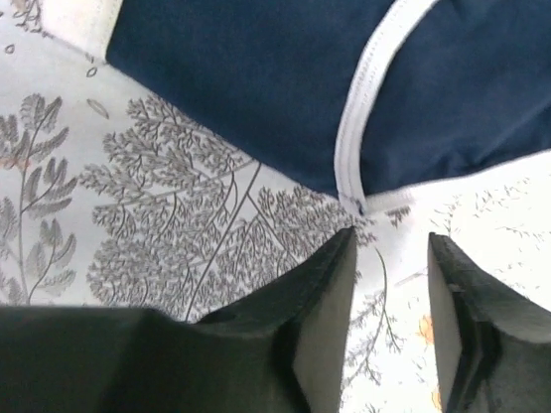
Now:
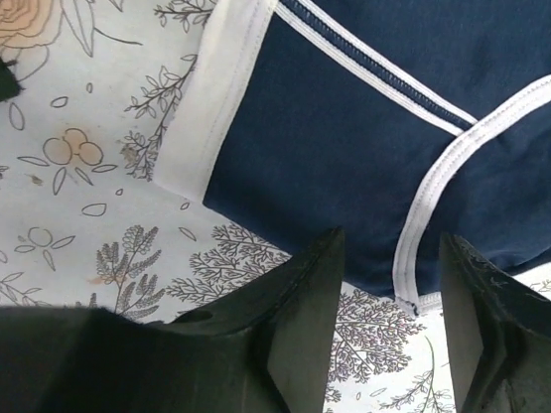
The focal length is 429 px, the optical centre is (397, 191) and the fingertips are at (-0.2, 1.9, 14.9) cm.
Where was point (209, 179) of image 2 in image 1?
[113, 29]
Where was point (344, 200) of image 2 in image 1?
[277, 69]
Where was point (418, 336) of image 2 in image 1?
[368, 248]
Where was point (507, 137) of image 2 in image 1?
out of view
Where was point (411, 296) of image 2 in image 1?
[356, 193]
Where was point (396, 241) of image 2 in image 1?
[337, 125]
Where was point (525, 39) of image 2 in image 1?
out of view
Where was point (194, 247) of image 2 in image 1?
[107, 126]
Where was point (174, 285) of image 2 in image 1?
[87, 173]
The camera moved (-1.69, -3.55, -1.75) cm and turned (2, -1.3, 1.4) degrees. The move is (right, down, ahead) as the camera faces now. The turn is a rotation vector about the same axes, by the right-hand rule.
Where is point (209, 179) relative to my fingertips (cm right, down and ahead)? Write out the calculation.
Match in image 1: (113, 29)
Lens distortion: small
Corrected for the turn = (113, 29) rotated by (-2, 1.3, -1.4) degrees = (127, 55)
Shift in y = 55 - 179 = -124 px
Pixels from centre = 55 - 191 = -136 px
Depth = (focal length × move down - pixels from centre × move ahead) / shift = (429 × (-3.55) - (-136) × (-1.75)) / (-124) = (-1522.95 - 238) / (-124) = -1760.95 / (-124) = 14.2 cm
Right of the camera = (x - centre x) × depth / focal length = (209 - 397) × 14.2 / 429 = -6.2 cm
Down from the camera = (y - centre y) × depth / focal length = (179 - 191) × 14.2 / 429 = -0.4 cm
From the fingertips = (right, down, depth) - fingertips = (-6.2, -0.4, 14.2) - (-0.2, 1.9, 14.9) = (-6.0, -2.3, -0.7) cm
Would the fingertips close on that exact spot? no
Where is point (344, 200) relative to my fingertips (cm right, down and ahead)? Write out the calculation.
Match in image 1: (277, 69)
Lens distortion: small
Corrected for the turn = (277, 69) rotated by (-2, 1.3, -1.4) degrees = (286, 89)
Shift in y = 89 - 200 = -111 px
Pixels from centre = 89 - 191 = -102 px
Depth = (focal length × move down - pixels from centre × move ahead) / shift = (429 × (-3.55) - (-102) × (-1.75)) / (-111) = (-1522.95 - 178.5) / (-111) = -1701.45 / (-111) = 15.3 cm
Right of the camera = (x - centre x) × depth / focal length = (344 - 397) × 15.3 / 429 = -1.9 cm
Down from the camera = (y - centre y) × depth / focal length = (200 - 191) × 15.3 / 429 = 0.3 cm
From the fingertips = (right, down, depth) - fingertips = (-1.9, 0.3, 15.3) - (-0.2, 1.9, 14.9) = (-1.7, -1.6, 0.4) cm
Would the fingertips close on that exact spot? maybe
